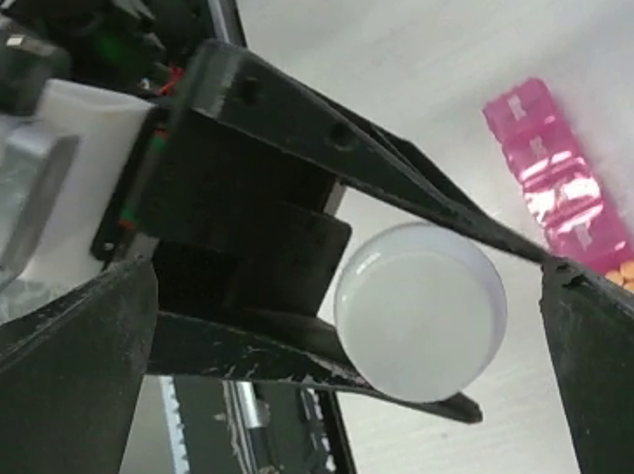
[request] how far is the magenta-pink plastic pill-box strip at [577, 217] away from the gripper tips
In inches, please. Tell me briefly.
[reply] The gap is 9.8 inches.
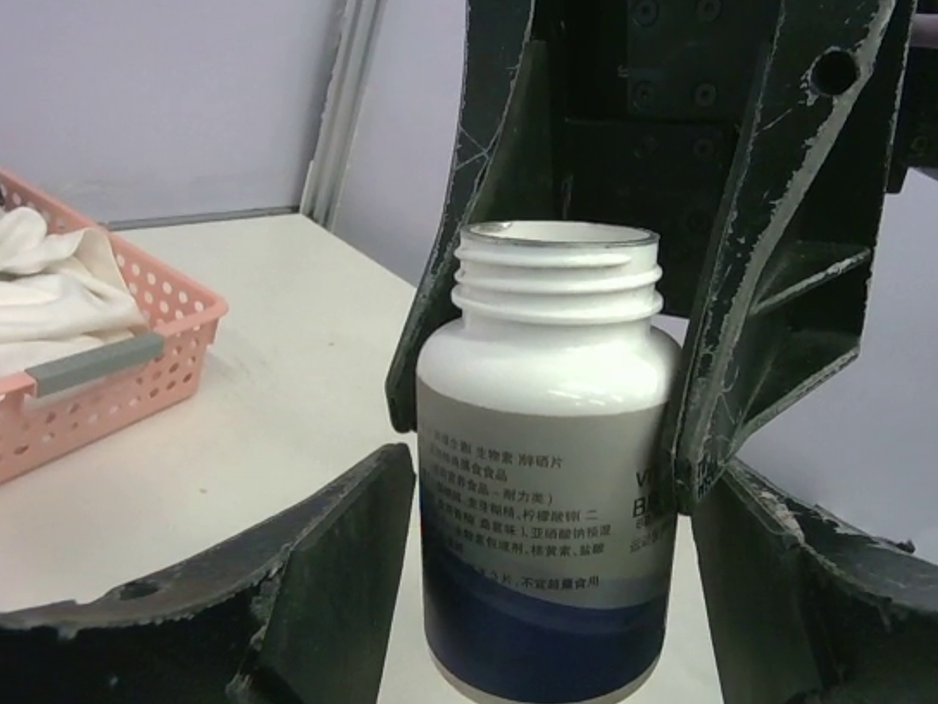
[request] how far is the bottle at [545, 387] away from the gripper tips
In inches, please. Tell me briefly.
[reply] The gap is 2.0 inches.
